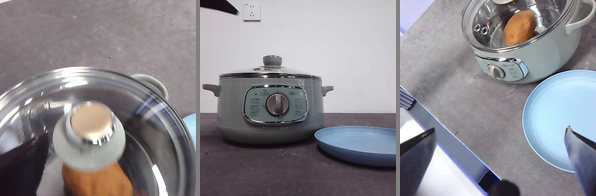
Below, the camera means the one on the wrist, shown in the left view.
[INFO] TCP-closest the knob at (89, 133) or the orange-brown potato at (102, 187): the knob
